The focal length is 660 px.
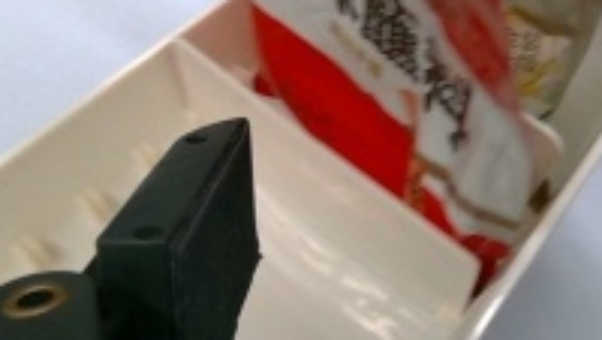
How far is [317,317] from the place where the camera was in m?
0.235

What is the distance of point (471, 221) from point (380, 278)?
7.1cm

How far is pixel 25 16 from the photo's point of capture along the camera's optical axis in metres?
0.313

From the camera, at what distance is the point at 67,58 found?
0.982ft

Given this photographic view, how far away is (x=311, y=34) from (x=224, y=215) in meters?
0.135

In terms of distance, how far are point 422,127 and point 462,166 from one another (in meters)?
0.021

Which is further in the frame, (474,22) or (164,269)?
(474,22)

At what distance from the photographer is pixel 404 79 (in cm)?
17.7

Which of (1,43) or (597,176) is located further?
(1,43)

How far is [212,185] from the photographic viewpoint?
0.085m

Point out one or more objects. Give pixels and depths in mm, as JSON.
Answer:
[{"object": "packet", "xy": [407, 28], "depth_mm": 159}]

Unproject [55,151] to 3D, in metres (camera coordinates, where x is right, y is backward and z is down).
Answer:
(-0.078, -0.222, -0.006)

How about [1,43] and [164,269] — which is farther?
[1,43]

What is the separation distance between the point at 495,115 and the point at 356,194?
8.8 cm

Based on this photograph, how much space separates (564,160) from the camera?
211 millimetres

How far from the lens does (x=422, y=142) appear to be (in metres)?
0.179

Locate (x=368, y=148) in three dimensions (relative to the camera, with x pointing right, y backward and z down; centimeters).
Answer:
(2.3, -21.4, -0.7)

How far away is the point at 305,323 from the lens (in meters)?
0.234
